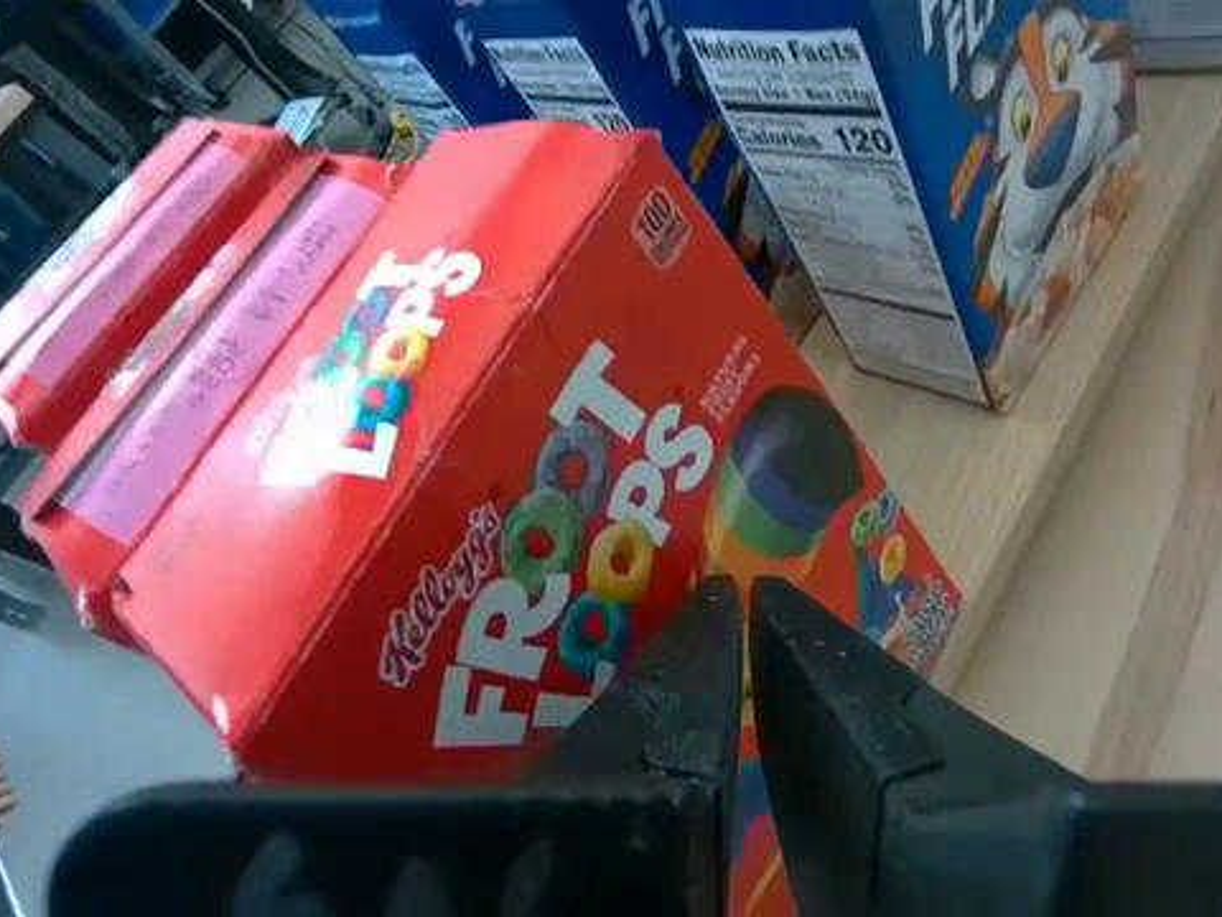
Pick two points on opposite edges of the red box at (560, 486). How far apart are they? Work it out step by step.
True span ≈ 7.4 cm
Endpoints: (212, 719), (782, 339)
Span in the image = sqrt((782 - 212)^2 + (719 - 339)^2) = 685 px
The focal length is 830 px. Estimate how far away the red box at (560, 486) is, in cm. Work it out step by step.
Depth = focal length * true span / span in the image = 830 * 7.4 / 685 = 9.0 cm
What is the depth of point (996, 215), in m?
0.153
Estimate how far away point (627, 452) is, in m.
0.091
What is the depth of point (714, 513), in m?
0.103
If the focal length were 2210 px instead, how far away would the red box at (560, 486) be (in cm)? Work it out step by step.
Depth = focal length * true span / span in the image = 2210 * 7.4 / 685 = 23.9 cm
